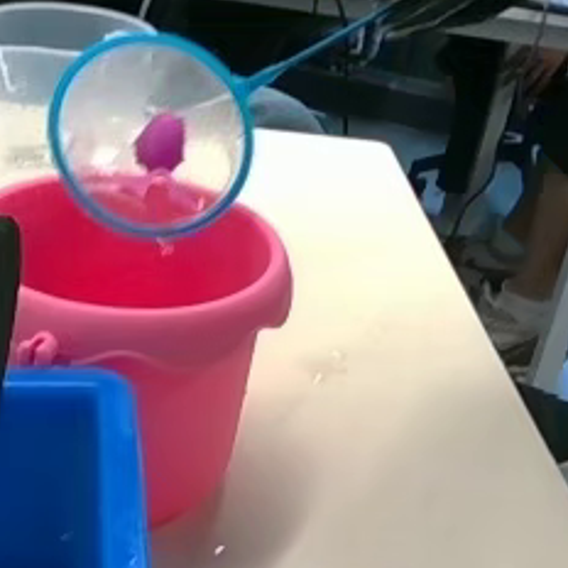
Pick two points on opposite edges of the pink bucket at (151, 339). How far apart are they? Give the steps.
True size ≈ 7.8 cm
Edges: (41, 364), (287, 310)
Size in the image = √((287 − 41)² + (364 − 310)²) = 252 px
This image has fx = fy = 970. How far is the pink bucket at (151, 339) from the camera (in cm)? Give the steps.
Depth = focal length × true size ÷ size in the image = 970 × 7.8 ÷ 252 = 30.0 cm
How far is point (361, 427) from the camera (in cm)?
39.8
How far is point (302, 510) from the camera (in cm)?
34.9
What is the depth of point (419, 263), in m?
0.526
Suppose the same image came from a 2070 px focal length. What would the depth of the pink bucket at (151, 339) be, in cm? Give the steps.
Depth = focal length × true size ÷ size in the image = 2070 × 7.8 ÷ 252 = 64.1 cm
